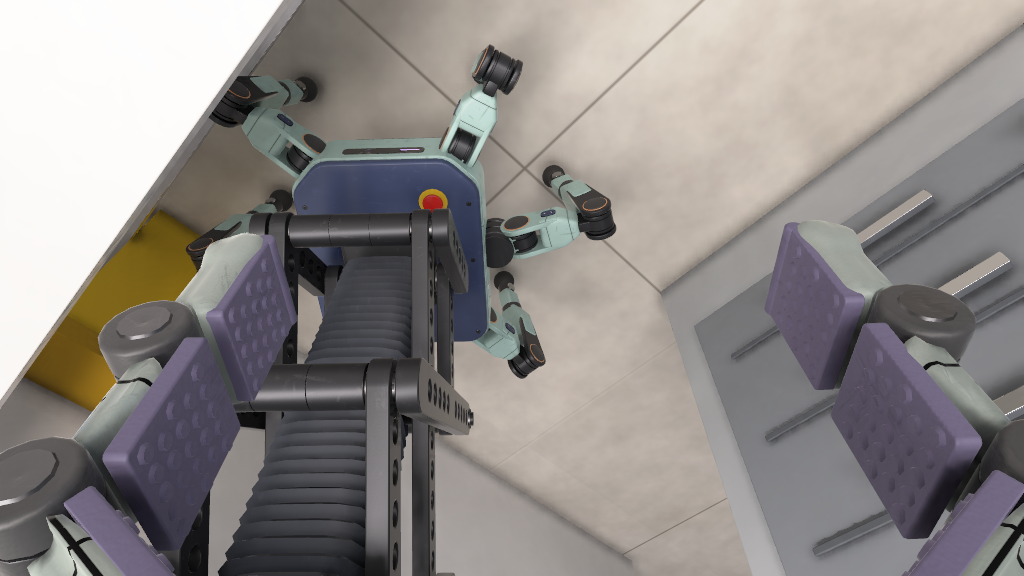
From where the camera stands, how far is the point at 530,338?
1317 mm

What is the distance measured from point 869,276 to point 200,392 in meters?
0.117

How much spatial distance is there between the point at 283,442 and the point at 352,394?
197 mm

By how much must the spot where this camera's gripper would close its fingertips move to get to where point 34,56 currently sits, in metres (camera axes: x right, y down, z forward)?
(-0.356, -0.167, 0.329)

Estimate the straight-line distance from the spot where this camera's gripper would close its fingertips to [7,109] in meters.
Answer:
0.545

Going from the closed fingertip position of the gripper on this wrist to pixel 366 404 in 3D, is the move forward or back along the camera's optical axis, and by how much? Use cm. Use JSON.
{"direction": "forward", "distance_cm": 42.5}

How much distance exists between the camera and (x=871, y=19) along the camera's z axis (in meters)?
1.154

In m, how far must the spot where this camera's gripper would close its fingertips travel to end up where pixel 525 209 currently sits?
1.249

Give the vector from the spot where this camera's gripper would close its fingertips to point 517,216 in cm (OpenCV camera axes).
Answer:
(0.6, -12.5, 100.2)

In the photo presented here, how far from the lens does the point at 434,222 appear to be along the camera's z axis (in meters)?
0.811

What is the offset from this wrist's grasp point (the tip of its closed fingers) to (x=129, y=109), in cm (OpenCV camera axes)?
(-29.9, -13.4, 35.1)

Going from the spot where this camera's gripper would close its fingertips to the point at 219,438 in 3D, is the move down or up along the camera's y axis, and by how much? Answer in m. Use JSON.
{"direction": "down", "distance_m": 0.030}

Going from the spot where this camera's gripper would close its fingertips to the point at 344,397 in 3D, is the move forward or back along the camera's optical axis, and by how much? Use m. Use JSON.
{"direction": "forward", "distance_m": 0.432}

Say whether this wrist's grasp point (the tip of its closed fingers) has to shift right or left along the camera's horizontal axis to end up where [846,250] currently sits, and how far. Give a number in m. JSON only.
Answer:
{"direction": "right", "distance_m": 0.060}

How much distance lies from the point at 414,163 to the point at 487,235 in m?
0.187

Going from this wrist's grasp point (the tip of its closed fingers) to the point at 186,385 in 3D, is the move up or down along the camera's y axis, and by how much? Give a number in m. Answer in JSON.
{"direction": "down", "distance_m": 0.019}

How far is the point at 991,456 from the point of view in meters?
0.083

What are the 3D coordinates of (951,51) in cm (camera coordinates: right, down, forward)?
(82.0, -44.1, 118.5)

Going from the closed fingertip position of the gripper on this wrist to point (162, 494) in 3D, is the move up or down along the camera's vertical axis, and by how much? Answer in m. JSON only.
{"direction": "down", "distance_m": 0.034}

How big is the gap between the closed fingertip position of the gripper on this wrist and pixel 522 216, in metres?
1.004
